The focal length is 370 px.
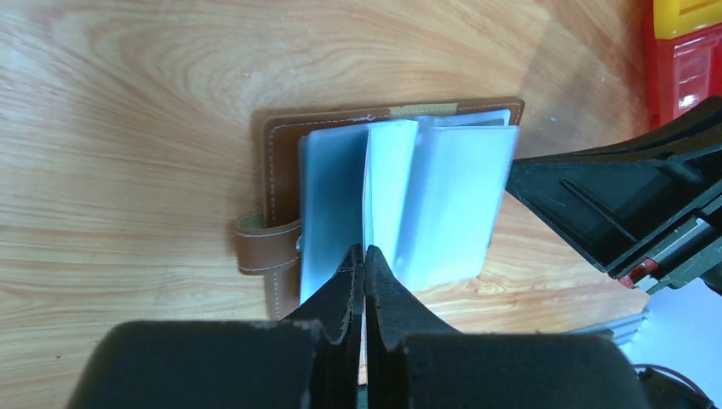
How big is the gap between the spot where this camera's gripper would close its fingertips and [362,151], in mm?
41

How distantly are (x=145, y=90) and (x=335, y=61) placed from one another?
6.8 centimetres

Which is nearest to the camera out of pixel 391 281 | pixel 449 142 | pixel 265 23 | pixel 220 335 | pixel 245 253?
pixel 220 335

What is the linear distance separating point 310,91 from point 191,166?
5.2 centimetres

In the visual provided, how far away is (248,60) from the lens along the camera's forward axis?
12.7cm

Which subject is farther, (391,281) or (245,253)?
(245,253)

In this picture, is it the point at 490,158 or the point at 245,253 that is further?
the point at 490,158

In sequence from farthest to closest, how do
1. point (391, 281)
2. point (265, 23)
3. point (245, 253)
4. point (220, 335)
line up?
point (245, 253), point (265, 23), point (391, 281), point (220, 335)

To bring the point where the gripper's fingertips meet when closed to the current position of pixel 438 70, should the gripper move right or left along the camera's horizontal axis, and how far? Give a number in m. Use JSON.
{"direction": "right", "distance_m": 0.035}

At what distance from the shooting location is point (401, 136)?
16.1cm

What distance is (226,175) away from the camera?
14.0 centimetres

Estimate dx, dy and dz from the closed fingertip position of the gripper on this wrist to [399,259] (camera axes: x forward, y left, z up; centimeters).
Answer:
(4.0, -1.8, -0.9)

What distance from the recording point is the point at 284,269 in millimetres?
162

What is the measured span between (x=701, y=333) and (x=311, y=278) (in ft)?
2.647

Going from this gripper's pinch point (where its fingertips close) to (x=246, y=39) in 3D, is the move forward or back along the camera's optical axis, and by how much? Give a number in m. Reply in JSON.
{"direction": "back", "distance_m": 0.026}

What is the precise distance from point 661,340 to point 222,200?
2.836 feet

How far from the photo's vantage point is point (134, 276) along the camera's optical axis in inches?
5.37

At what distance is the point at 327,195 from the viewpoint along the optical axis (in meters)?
0.150

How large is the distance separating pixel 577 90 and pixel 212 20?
0.232 m

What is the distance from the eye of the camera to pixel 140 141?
0.119 metres

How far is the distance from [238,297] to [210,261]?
0.082ft

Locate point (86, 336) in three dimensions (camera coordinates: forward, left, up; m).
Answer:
(0.136, 0.105, -0.048)

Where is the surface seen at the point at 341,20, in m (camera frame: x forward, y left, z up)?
(0.139, 0.010, 0.071)

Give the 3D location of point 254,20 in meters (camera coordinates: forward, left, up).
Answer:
(0.123, 0.038, 0.063)

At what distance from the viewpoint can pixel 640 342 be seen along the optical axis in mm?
718

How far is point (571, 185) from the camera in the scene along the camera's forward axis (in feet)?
0.658

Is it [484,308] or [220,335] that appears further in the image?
[484,308]
